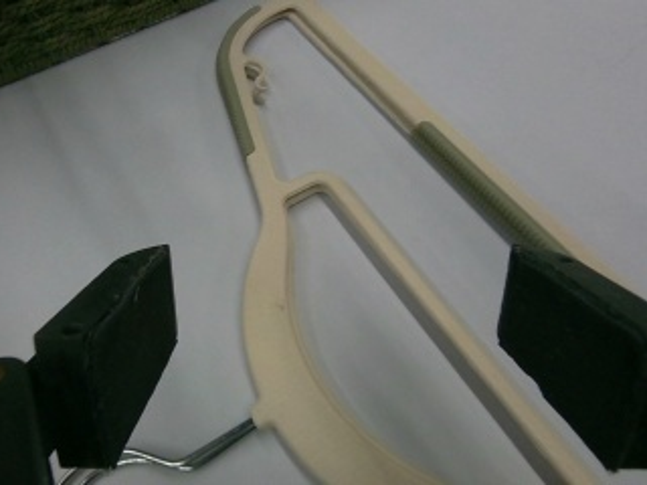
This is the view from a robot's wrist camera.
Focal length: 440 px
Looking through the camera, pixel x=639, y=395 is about 0.066 metres away.
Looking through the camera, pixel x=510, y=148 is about 0.206 metres away.
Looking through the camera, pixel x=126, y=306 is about 0.075 metres away.
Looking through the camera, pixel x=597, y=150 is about 0.203 metres away.
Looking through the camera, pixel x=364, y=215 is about 0.188 metres away.
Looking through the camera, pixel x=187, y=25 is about 0.266 metres away.
